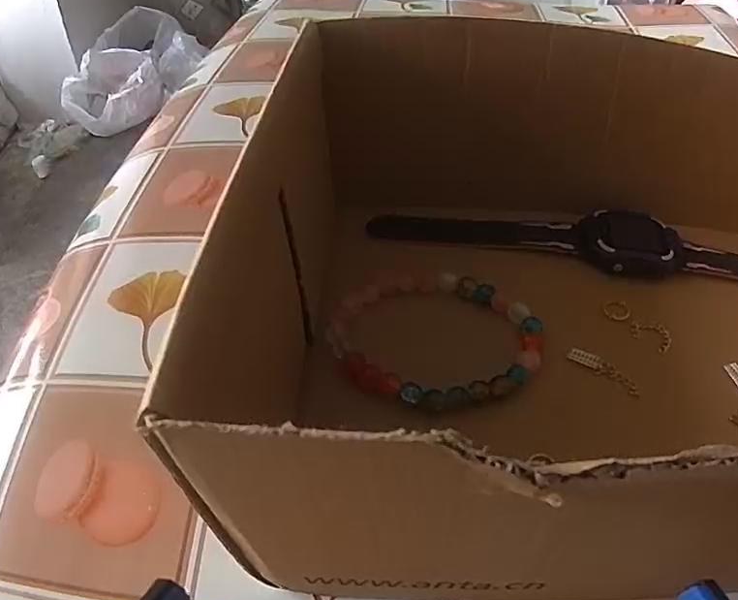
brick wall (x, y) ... Brick wall not found.
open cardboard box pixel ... (621, 529)
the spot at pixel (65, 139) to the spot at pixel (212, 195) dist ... 134.4 centimeters.
